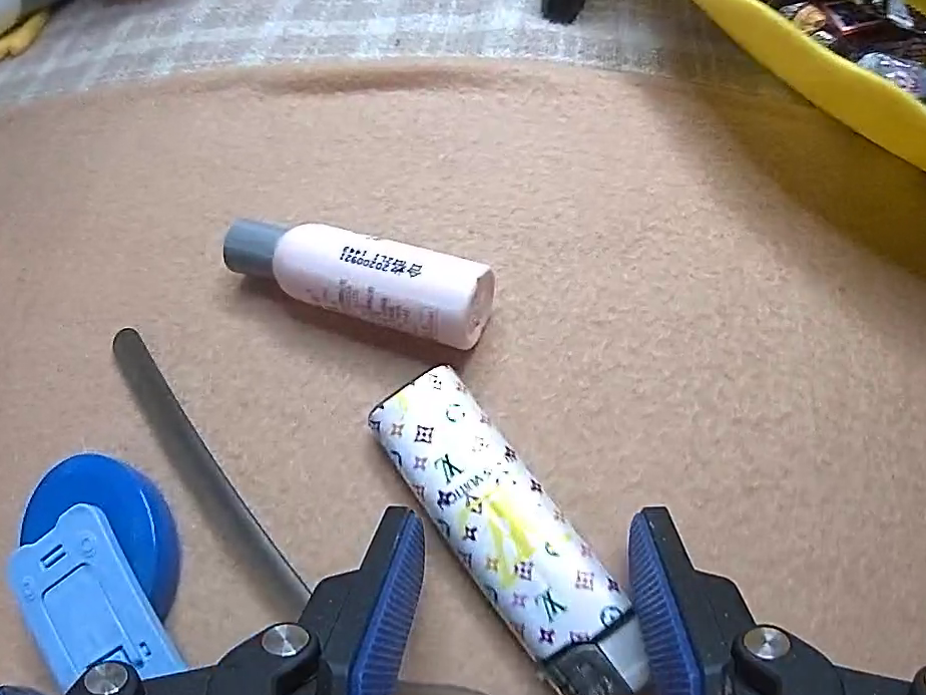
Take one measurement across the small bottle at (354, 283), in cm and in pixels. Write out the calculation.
True size ~ 1.9 cm
Endpoints: (346, 314), (368, 237)
Apparent size = sqrt((368 - 346)**2 + (314 - 237)**2) = 80 px
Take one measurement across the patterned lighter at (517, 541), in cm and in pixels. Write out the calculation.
True size ~ 2.3 cm
Endpoints: (471, 576), (560, 510)
Apparent size = sqrt((560 - 471)**2 + (576 - 510)**2) = 111 px
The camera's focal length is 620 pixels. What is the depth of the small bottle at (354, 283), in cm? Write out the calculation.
Depth = focal length * true size / apparent size = 620 * 1.9 / 80 = 14.7 cm
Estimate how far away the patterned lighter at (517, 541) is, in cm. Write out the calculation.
Depth = focal length * true size / apparent size = 620 * 2.3 / 111 = 12.8 cm
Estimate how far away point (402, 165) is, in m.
0.173
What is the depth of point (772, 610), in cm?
12.3
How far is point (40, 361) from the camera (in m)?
0.152
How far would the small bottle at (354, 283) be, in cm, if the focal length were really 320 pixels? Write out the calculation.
Depth = focal length * true size / apparent size = 320 * 1.9 / 80 = 7.6 cm
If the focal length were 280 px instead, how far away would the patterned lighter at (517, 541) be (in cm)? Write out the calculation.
Depth = focal length * true size / apparent size = 280 * 2.3 / 111 = 5.8 cm
